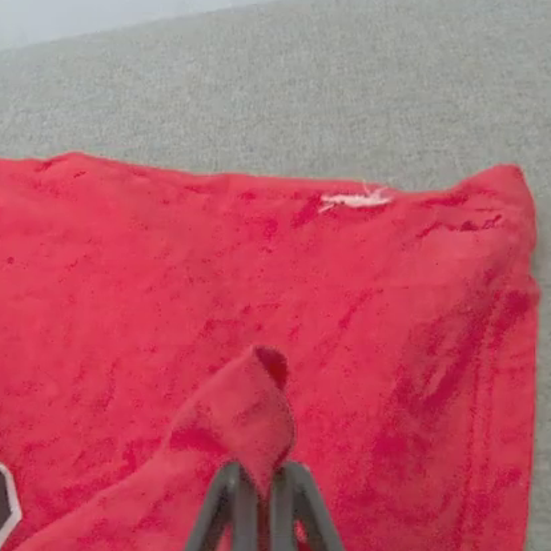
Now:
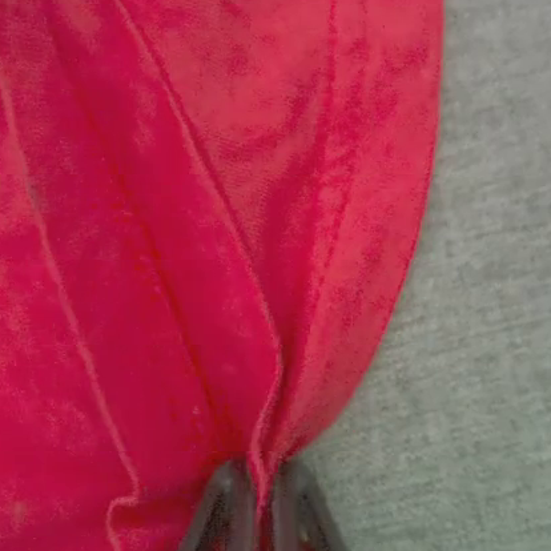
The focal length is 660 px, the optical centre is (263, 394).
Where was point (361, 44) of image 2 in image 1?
[485, 467]
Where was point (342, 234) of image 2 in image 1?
out of view
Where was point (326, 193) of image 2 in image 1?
[472, 544]
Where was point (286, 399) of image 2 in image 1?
out of view
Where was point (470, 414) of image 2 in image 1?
out of view
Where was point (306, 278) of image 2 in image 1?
out of view
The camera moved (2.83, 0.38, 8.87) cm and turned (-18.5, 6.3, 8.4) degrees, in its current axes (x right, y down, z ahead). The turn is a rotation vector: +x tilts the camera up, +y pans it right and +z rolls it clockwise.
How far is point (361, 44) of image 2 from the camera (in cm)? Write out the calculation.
Same point in image 1: (485, 467)
Lens distortion: small
Without the rotation = (485, 467) rotated by (18.5, -6.3, -8.4) degrees = (403, 225)
Shift in y = 225 − 44 = 181 px
Pixels from centre = 225 − 394 = -169 px
Depth = (focal length × move down − pixels from centre × move ahead) ÷ shift = (660 × 0.38 − (-169) × 8.87) ÷ 181 = (250.8 − (-1499.03)) ÷ 181 = 1749.83 ÷ 181 = 9.7 cm
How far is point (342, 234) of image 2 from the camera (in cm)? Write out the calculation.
Same point in image 1: out of view, so can't triangulate
Depth by eye ≈ 9.7 cm
